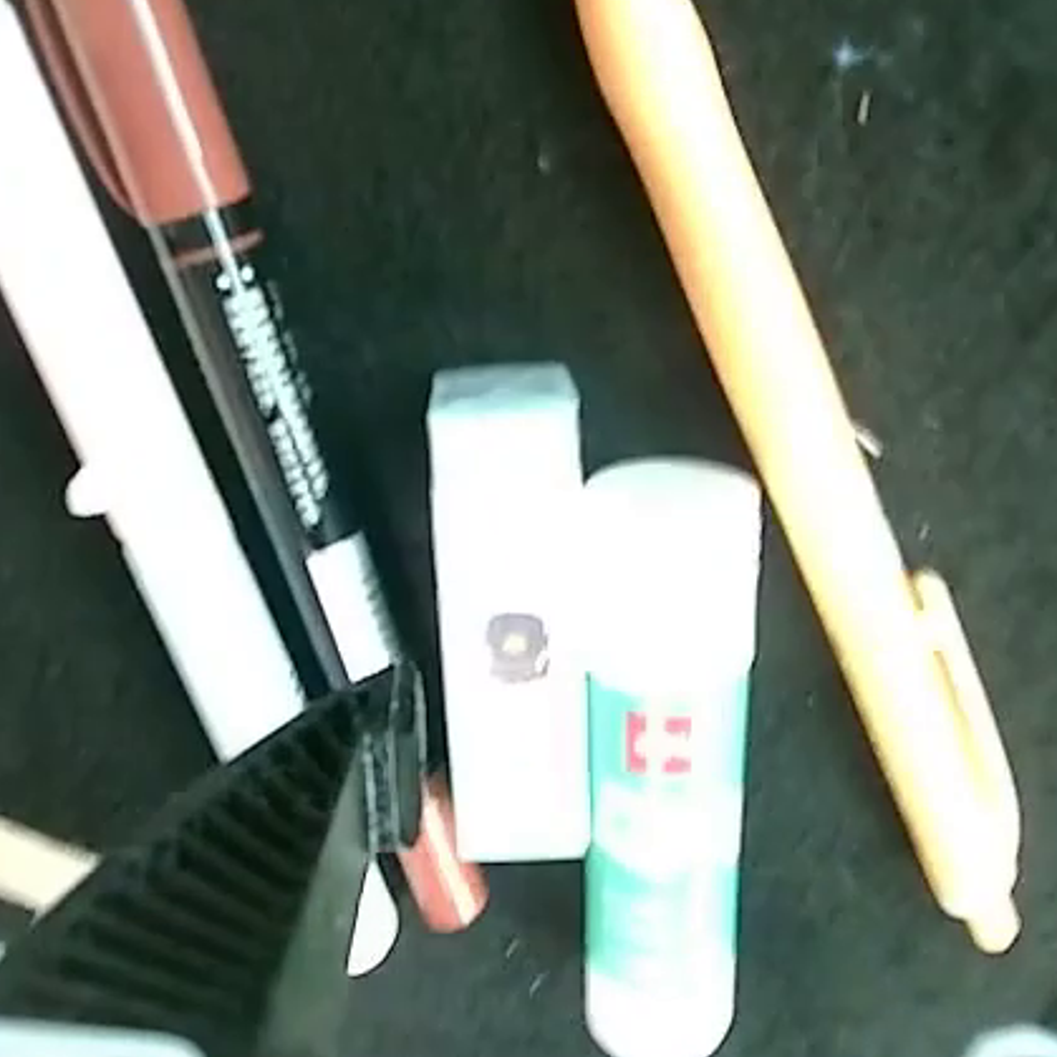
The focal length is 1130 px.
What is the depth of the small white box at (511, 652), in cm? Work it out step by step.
Actual size ≈ 6.2 cm
Endpoints: (501, 365), (519, 862)
Size in the image = √((519 - 501)² + (862 - 365)²) = 497 px
Depth = focal length · actual size / size in the image = 1130 · 6.2 / 497 = 14.1 cm
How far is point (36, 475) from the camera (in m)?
0.147
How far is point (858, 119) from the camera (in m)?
0.126
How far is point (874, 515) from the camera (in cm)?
13.6
